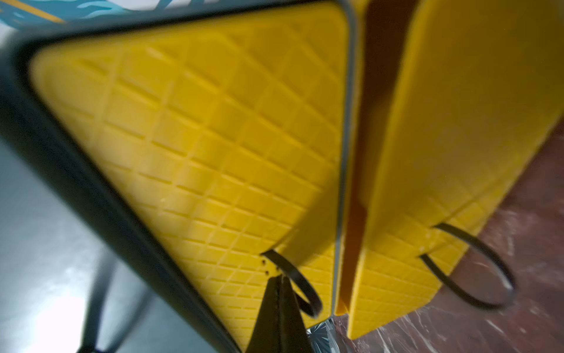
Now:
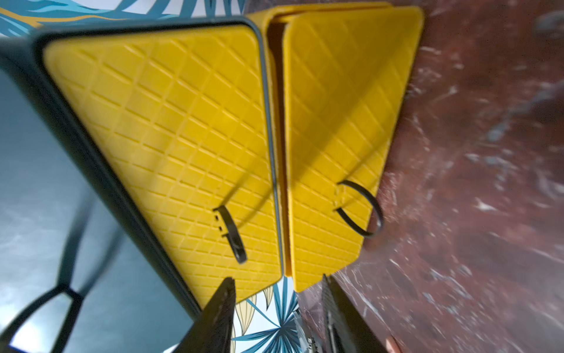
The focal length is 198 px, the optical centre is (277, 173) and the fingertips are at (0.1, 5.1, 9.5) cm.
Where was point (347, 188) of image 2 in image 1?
[442, 232]
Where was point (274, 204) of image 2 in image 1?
[335, 245]
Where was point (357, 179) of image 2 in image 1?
[458, 221]
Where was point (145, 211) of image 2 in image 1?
[179, 259]
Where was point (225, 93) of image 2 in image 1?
[290, 111]
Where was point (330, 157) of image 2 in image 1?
[433, 197]
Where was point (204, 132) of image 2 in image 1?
[257, 165]
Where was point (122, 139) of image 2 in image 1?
[148, 181]
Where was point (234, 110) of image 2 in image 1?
[300, 134]
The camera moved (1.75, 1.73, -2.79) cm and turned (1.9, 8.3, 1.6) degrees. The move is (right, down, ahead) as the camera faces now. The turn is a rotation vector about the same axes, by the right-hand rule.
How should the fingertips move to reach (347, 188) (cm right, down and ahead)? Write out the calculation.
Match in image 1: (442, 232)
Lens distortion: small
Without the rotation = (442, 232) rotated by (-1.9, -8.3, -1.6) degrees = (401, 229)
Shift in x = 401 - 347 = 54 px
Pixels from centre = 401 - 277 = 124 px
Depth = (focal length * move right - pixels from centre * move ahead) / shift = (198 * 1.75 - 124 * (-2.79)) / 54 = (346.5 - (-345.96)) / 54 = 692.46 / 54 = 12.8 cm
Right of the camera = (x - centre x) * depth / focal length = (347 - 277) * 12.8 / 198 = 4.5 cm
Down from the camera = (y - centre y) * depth / focal length = (188 - 173) * 12.8 / 198 = 1.0 cm
Offset = (right, down, depth) - fingertips = (4.5, 1.0, 12.8) - (0.1, 5.1, 9.5) = (4.4, -4.1, 3.3) cm
Would closing now pinch that exact spot? no
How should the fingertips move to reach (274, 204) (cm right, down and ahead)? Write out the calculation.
Match in image 1: (335, 245)
Lens distortion: small
Without the rotation = (335, 245) rotated by (-1.9, -8.3, -1.6) degrees = (307, 249)
Shift in y = 249 - 204 = 45 px
Pixels from centre = 249 - 173 = 76 px
Depth = (focal length * move down - pixels from centre * move ahead) / shift = (198 * 1.73 - 76 * (-2.79)) / 45 = (342.54 - (-212.04)) / 45 = 554.58 / 45 = 12.3 cm
Right of the camera = (x - centre x) * depth / focal length = (274 - 277) * 12.3 / 198 = -0.2 cm
Down from the camera = (y - centre y) * depth / focal length = (204 - 173) * 12.3 / 198 = 1.9 cm
Offset = (right, down, depth) - fingertips = (-0.2, 1.9, 12.3) - (0.1, 5.1, 9.5) = (-0.3, -3.2, 2.8) cm
Would closing now pinch that exact spot? no
